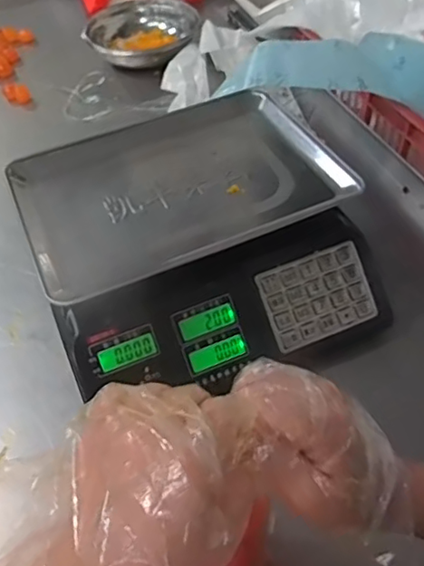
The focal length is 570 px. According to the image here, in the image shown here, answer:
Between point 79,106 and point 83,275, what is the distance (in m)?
0.51

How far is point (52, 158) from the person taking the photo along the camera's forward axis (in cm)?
65.1

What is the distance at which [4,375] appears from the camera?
628 mm

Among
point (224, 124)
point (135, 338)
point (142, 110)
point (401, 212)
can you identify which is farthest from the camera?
point (142, 110)

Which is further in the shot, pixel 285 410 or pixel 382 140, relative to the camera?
pixel 382 140

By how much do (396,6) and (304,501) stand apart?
0.91 metres

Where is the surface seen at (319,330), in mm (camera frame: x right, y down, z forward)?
(110, 49, 604)

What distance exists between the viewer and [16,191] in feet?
1.99

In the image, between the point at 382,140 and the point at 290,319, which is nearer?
the point at 290,319

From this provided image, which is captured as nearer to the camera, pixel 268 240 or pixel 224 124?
pixel 268 240

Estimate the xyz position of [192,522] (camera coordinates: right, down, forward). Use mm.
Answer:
(-9, 103, 256)

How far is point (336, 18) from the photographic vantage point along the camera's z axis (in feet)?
3.11

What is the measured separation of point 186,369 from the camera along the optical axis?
563 mm

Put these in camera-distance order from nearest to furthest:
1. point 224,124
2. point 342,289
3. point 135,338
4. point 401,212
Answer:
point 135,338 → point 342,289 → point 224,124 → point 401,212

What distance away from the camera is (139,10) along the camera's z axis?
107.3 centimetres

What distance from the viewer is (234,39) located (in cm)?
100.9

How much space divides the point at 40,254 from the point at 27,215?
0.195 ft

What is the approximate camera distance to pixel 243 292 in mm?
581

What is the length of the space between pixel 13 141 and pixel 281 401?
75.6 cm

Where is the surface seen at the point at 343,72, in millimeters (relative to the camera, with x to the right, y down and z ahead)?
(169, -270, 729)

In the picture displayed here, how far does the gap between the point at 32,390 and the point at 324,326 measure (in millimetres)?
317

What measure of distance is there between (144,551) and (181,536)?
0.02m

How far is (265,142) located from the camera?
0.66 m
